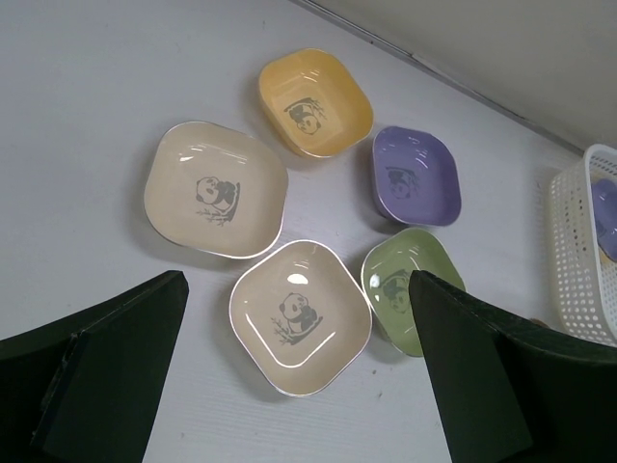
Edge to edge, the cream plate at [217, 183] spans 14.2 centimeters.
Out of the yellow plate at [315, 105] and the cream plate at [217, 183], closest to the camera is the cream plate.
